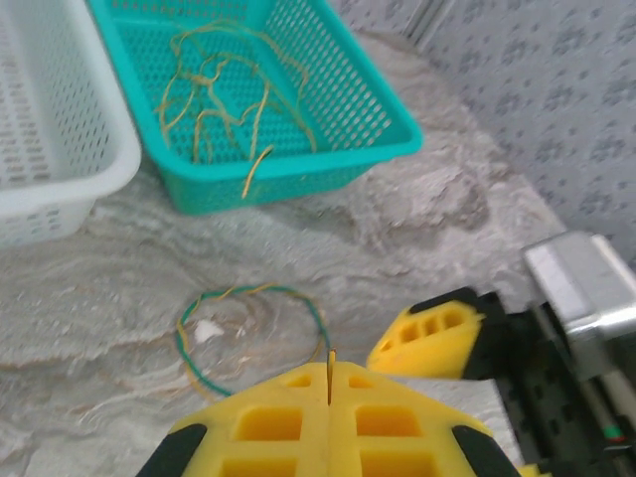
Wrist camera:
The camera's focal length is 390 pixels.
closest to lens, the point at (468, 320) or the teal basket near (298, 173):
The point at (468, 320).
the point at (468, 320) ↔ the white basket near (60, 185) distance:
23.0 cm.
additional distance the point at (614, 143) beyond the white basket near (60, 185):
39.0 cm.
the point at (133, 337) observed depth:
28.3 cm.
